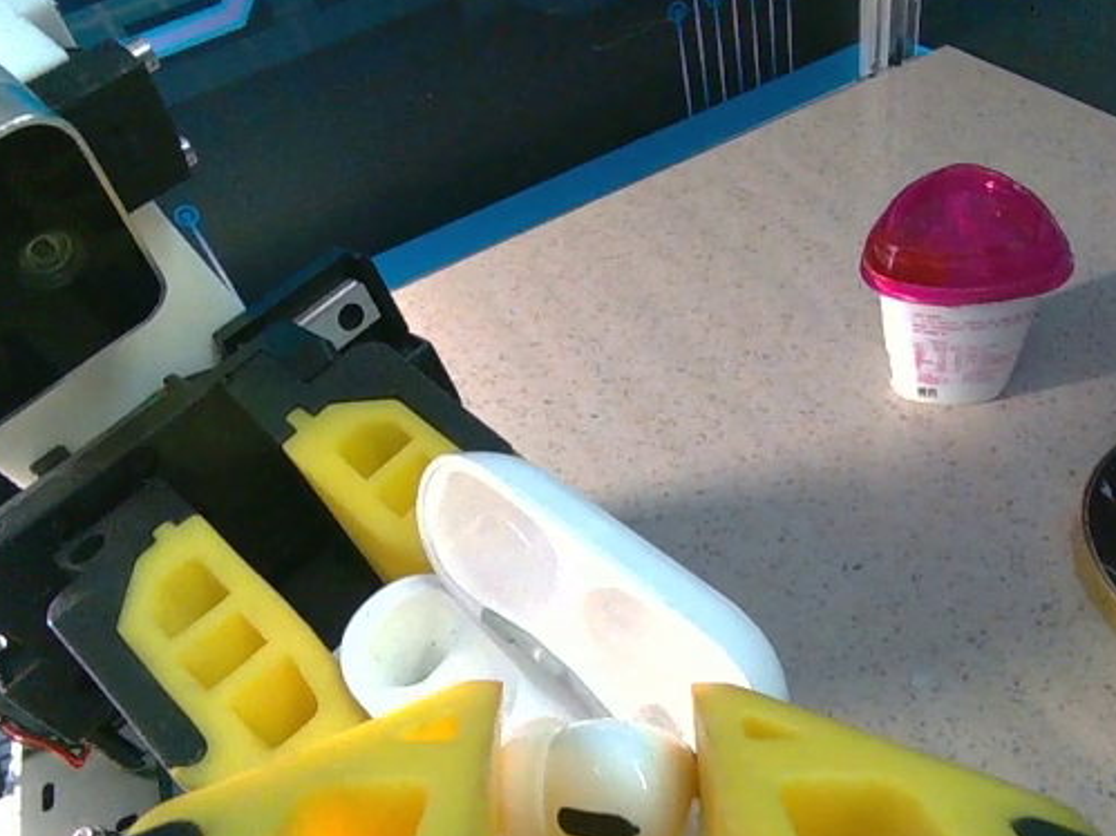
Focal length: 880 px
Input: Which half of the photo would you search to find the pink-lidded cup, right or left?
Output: right
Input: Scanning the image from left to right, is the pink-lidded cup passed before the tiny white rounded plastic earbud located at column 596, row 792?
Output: no
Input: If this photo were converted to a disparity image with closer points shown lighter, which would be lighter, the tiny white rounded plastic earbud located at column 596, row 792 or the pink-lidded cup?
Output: the tiny white rounded plastic earbud
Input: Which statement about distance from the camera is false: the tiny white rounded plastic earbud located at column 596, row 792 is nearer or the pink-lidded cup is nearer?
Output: the pink-lidded cup is nearer
